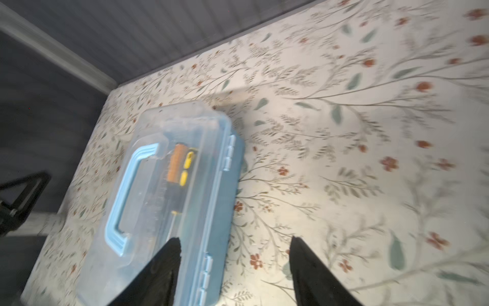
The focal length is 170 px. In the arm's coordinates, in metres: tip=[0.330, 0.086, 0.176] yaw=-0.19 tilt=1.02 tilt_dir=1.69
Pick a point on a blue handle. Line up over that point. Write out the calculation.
Blue handle: at (116, 238)
Spot straight below the gripper: (290, 244)
Gap right in the picture ≈ -0.186 m
Gap up in the picture ≈ 0.008 m
Picture right, in the arm's axes = (cos(yaw), sin(yaw)) = (cos(-0.19), sin(-0.19)) = (0.982, -0.189)
Picture up, in the arm's axes = (-sin(yaw), cos(yaw)) = (0.189, 0.982)
Move = gap right × picture right + gap up × picture up = -0.186 × (0.982, -0.189) + 0.008 × (0.189, 0.982) = (-0.181, 0.043) m
New position = tip + move = (0.330, 0.086) + (-0.181, 0.043) = (0.149, 0.129) m
Distance to move = √((-0.181)² + 0.043²) = 0.186 m
Already lined up (within 0.02 m)? 0.186 ≥ 0.02, so no
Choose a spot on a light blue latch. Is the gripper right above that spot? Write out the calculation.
Light blue latch: at (230, 150)
Spot straight below the gripper: (290, 244)
Gap right in the picture ≈ -0.055 m
Gap up in the picture ≈ 0.113 m
Picture right, in the arm's axes = (cos(yaw), sin(yaw)) = (cos(-0.19), sin(-0.19)) = (0.982, -0.189)
Picture up, in the arm's axes = (-sin(yaw), cos(yaw)) = (0.189, 0.982)
Move = gap right × picture right + gap up × picture up = -0.055 × (0.982, -0.189) + 0.113 × (0.189, 0.982) = (-0.033, 0.121) m
New position = tip + move = (0.330, 0.086) + (-0.033, 0.121) = (0.297, 0.207) m
Distance to move = √((-0.033)² + 0.121²) = 0.125 m
Lined up (within 0.02 m)? 0.125 ≥ 0.02, so no
